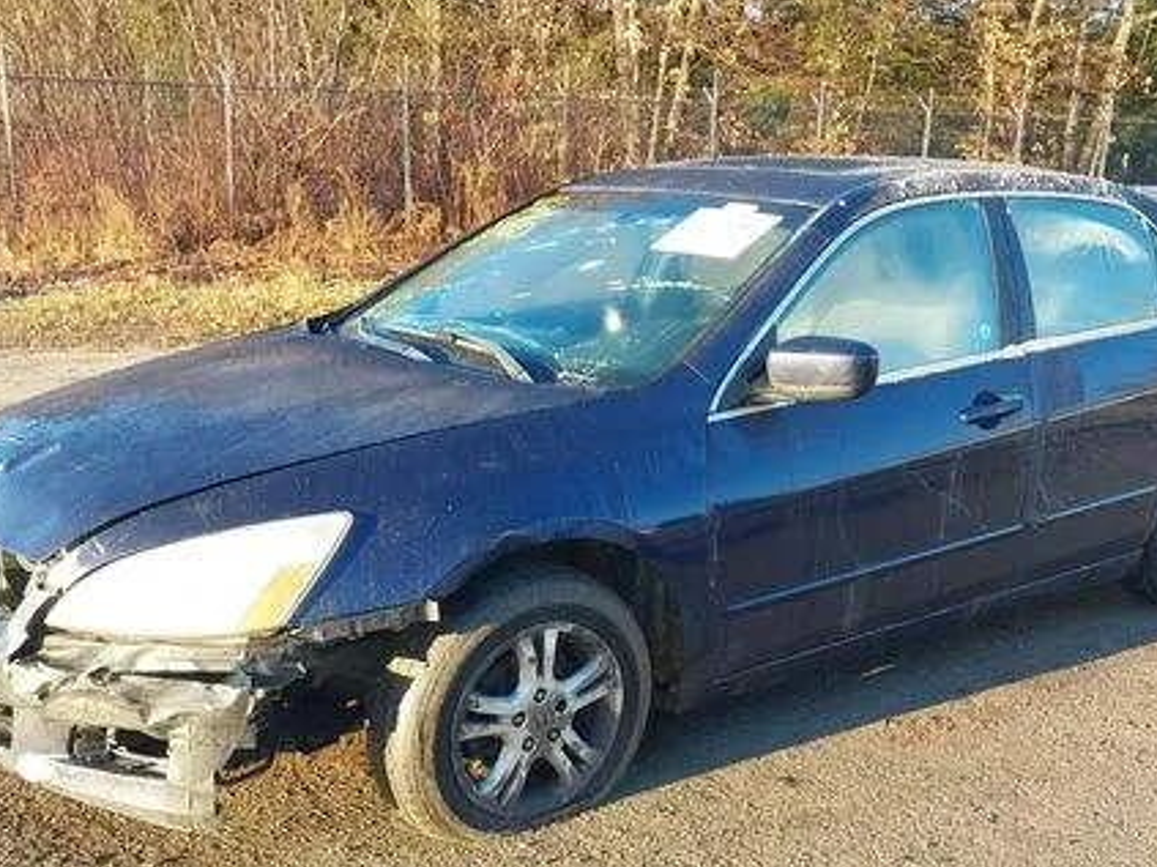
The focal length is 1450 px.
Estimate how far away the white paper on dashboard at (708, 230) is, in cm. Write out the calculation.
Edges: (651, 249), (782, 217)
True span ≈ 40.2 cm
Span in the image = √((782 − 651)² + (249 − 217)²) = 135 px
Depth = focal length × true span ÷ span in the image = 1450 × 40.2 ÷ 135 = 431.8 cm
